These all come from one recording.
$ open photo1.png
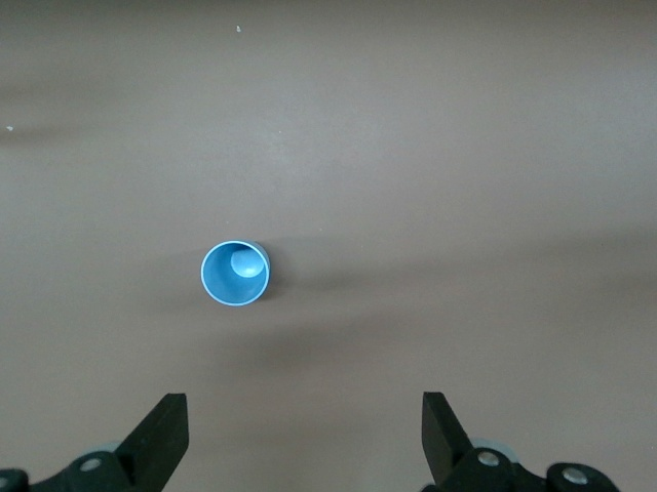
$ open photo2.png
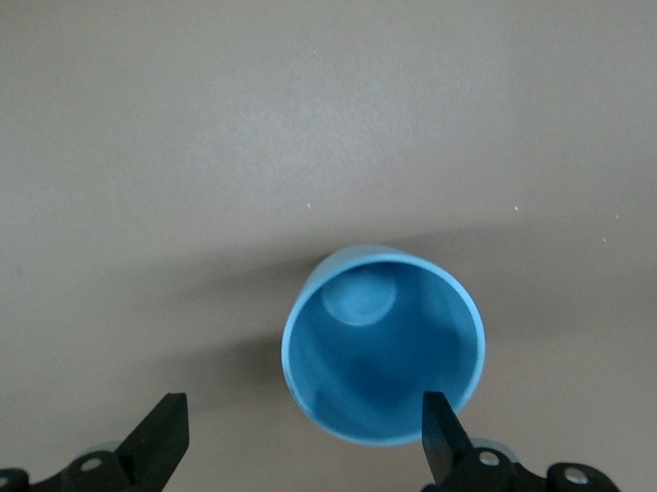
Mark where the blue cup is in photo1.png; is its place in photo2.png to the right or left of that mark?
right

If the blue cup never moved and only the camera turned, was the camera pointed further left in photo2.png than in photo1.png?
yes

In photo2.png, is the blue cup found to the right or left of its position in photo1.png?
right

